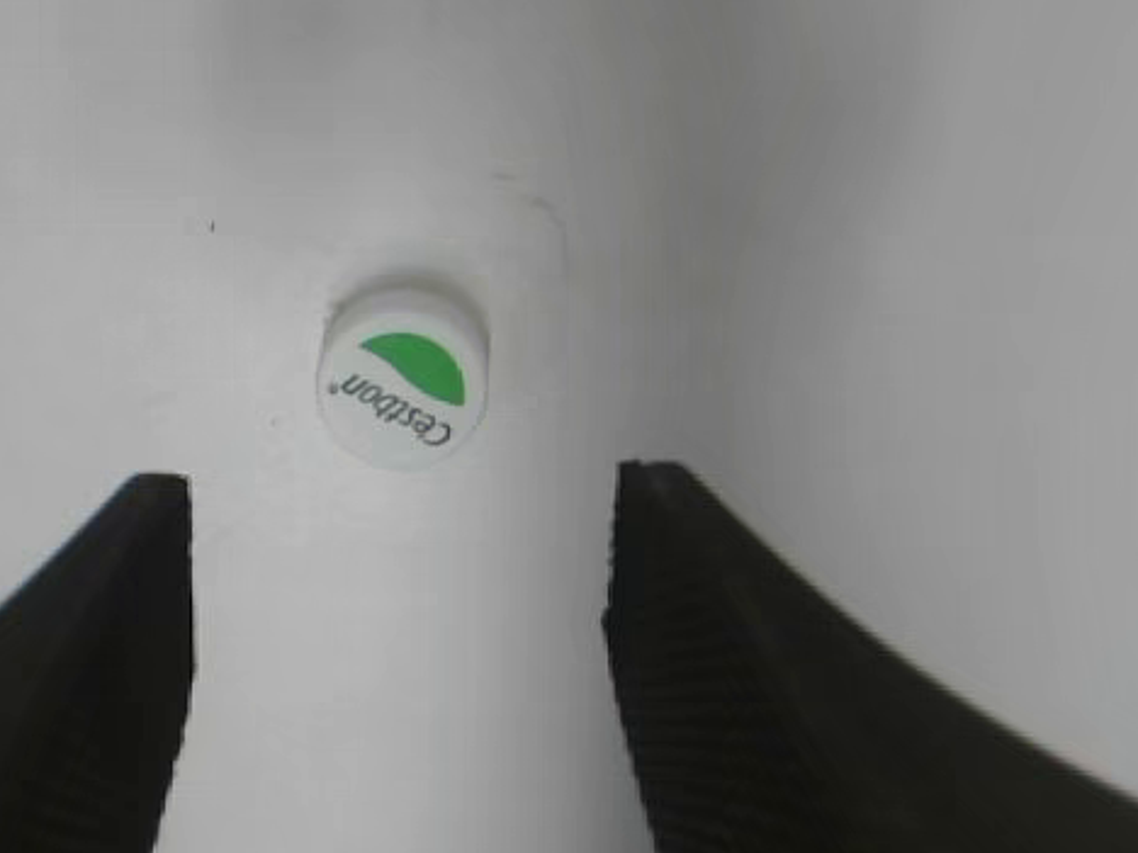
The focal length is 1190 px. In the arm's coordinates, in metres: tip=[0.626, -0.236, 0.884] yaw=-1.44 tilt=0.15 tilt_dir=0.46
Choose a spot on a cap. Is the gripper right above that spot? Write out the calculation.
Cap: at (404, 382)
Where the gripper would land: (420, 322)
Error right in the picture ≈ -0.002 m
Error up in the picture ≈ -0.011 m
Picture right, in the arm's axes = (cos(yaw), sin(yaw)) = (cos(-1.44), sin(-1.44)) = (0.130, -0.991)
Picture up, in the arm's axes = (-sin(yaw), cos(yaw)) = (0.991, 0.130)
Move = error right × picture right + error up × picture up = -0.002 × (0.130, -0.991) + (-0.011) × (0.991, 0.130) = (-0.011, 0.001) m
New position = tip + move = (0.626, -0.236) + (-0.011, 0.001) = (0.615, -0.235) m
Length of the move = √((-0.011)² + 0.001²) = 0.011 m
Lined up (within 0.02 m)? 0.011 < 0.02, so yes
